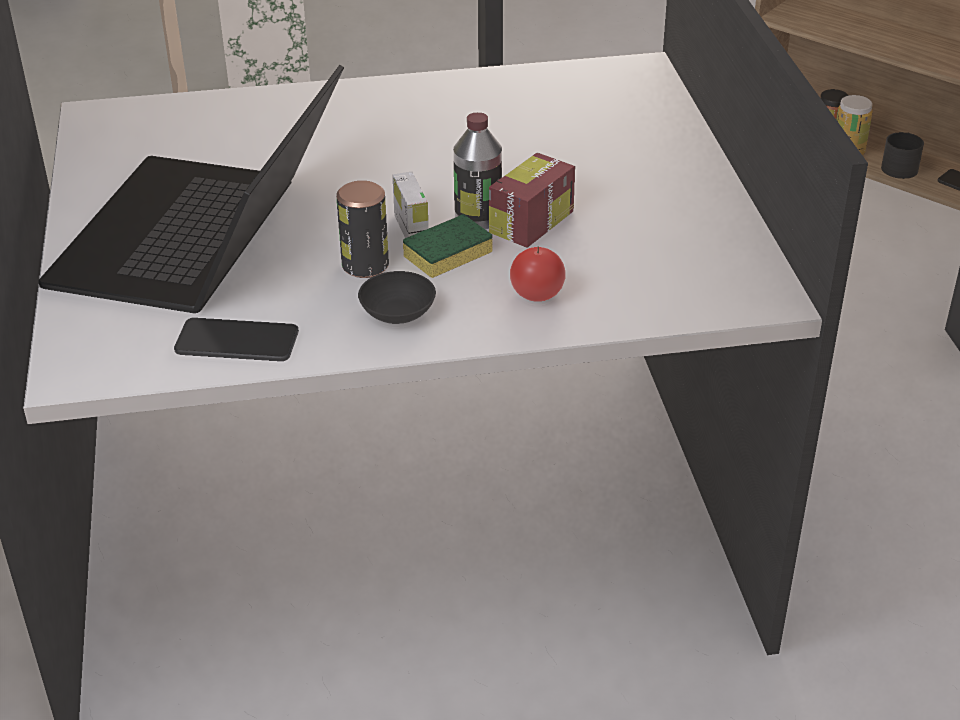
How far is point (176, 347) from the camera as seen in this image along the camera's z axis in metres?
1.888

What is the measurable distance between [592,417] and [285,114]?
0.850 m

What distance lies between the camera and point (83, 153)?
229.5 cm

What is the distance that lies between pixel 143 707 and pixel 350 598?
1.247 ft

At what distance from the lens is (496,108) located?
2400 millimetres

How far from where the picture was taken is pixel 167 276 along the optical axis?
6.581 feet

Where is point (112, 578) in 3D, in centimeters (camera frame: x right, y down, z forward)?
(-62.6, 37.2, 248.5)

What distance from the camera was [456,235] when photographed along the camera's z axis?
2050 millimetres

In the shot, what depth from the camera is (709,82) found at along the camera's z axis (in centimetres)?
231.8

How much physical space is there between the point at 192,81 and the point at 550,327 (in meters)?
2.262

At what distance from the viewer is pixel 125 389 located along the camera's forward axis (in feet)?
6.020

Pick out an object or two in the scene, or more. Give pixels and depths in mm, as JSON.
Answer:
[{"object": "phone", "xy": [236, 339], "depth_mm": 1901}, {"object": "laptop", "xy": [180, 225], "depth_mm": 2107}]

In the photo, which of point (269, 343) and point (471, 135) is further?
point (471, 135)

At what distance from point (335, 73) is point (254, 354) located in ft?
1.462

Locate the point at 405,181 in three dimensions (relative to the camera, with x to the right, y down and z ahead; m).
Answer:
(-0.107, -0.255, 2.086)

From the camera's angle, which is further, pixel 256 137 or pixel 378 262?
pixel 256 137

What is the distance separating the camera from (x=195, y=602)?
2.441 m

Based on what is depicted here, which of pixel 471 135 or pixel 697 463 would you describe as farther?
pixel 697 463
